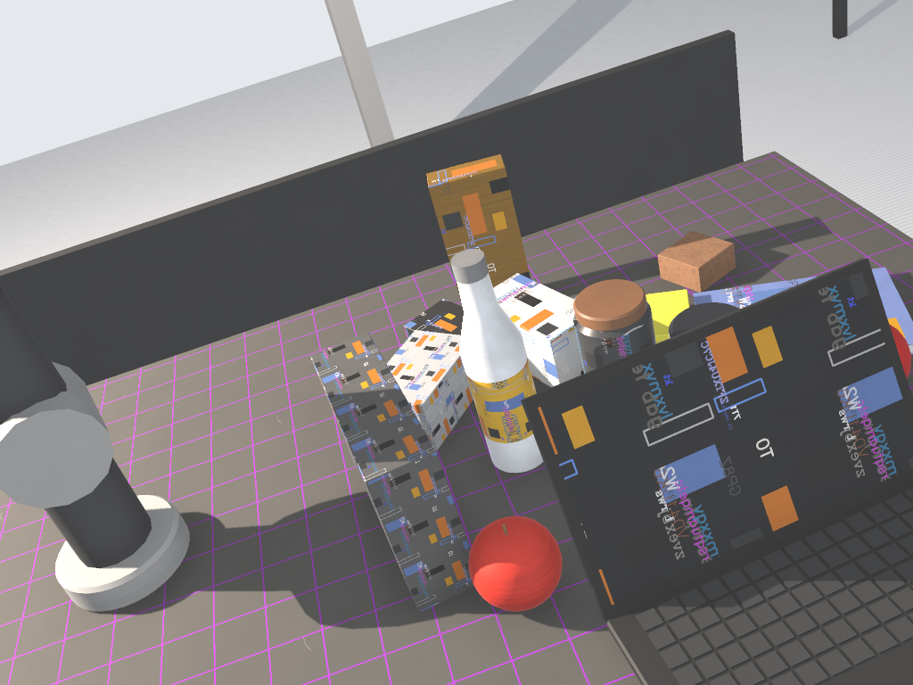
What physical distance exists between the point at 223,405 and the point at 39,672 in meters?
0.373

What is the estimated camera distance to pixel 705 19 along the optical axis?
4.151 meters

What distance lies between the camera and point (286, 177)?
4.210 feet

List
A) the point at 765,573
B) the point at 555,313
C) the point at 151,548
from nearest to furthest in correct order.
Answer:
the point at 765,573
the point at 151,548
the point at 555,313

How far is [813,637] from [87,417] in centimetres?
61.1

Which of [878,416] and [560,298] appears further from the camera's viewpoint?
[560,298]

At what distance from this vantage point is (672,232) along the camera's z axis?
118.3 centimetres

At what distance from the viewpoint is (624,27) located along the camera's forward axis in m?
4.334

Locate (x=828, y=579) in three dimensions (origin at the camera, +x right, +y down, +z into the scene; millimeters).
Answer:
(286, 182, 693)

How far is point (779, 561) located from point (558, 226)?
65.6cm

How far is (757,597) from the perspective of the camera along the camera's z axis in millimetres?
696

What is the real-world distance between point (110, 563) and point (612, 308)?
1.769ft

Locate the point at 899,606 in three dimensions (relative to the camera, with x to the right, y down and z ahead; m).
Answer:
(0.324, 0.193, 0.662)

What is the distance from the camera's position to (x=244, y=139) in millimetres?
4351

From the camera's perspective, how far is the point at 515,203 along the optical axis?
54.19 inches

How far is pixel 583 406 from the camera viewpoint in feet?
2.292
